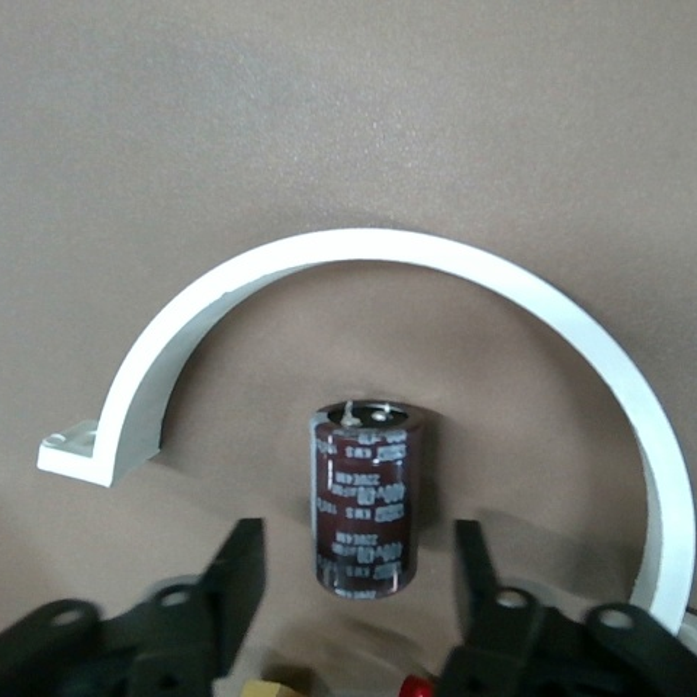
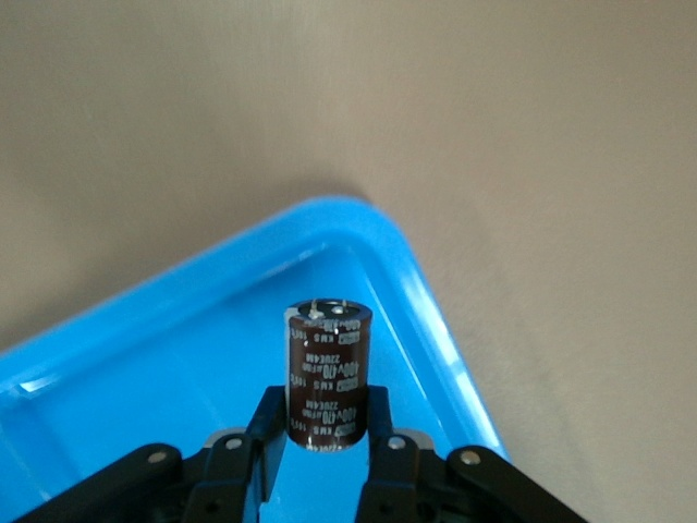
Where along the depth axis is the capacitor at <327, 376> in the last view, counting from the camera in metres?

approx. 0.138m

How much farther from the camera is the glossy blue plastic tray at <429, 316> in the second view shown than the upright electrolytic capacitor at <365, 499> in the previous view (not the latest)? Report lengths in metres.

0.046m

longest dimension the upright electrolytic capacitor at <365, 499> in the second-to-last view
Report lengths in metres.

approx. 0.052m

